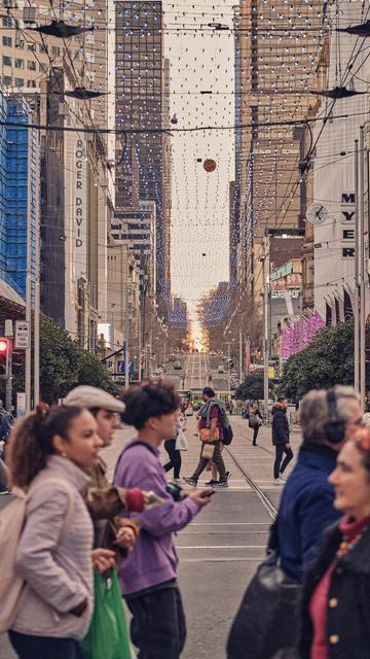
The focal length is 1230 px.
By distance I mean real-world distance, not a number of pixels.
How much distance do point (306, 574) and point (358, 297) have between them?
36.7 metres

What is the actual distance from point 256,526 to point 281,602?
37.3 feet

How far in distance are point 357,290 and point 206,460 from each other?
755 inches

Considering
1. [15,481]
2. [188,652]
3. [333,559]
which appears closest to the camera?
[333,559]

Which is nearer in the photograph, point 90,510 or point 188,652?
point 90,510

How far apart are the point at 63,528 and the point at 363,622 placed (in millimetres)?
1410

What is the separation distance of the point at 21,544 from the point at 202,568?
769 cm

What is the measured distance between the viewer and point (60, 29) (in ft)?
69.6

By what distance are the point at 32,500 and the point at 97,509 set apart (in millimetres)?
530

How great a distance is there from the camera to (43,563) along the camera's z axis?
16.1 ft

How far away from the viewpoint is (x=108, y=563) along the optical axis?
5.42 metres

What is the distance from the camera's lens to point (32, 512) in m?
5.01

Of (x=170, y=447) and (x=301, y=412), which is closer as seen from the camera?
(x=301, y=412)

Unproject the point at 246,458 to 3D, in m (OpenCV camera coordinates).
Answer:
(1.73, 3.65, 34.78)

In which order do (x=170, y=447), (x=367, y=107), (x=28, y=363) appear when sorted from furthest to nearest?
(x=367, y=107) > (x=28, y=363) > (x=170, y=447)

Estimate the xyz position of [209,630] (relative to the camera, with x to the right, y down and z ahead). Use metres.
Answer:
(0.18, 2.25, 9.20)

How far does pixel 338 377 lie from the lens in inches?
2260

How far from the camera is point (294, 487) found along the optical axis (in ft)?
17.1

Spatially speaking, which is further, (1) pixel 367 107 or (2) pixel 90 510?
(1) pixel 367 107

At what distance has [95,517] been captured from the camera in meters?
5.55

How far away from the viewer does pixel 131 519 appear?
5914 millimetres

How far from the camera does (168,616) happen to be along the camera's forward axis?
6.05 meters

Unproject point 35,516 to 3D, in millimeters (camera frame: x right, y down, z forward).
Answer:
(-606, 756, 4980)
